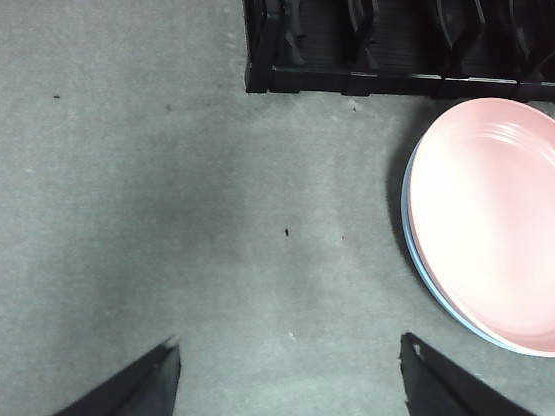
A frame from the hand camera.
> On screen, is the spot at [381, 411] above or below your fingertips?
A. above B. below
B. below
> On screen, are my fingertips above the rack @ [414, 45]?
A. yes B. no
B. no
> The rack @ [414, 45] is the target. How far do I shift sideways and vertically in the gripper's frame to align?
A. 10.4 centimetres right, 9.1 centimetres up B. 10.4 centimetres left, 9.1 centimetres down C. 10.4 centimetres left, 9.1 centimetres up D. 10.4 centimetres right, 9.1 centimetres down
A. 10.4 centimetres right, 9.1 centimetres up
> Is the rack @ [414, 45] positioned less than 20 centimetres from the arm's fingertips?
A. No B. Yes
A. No
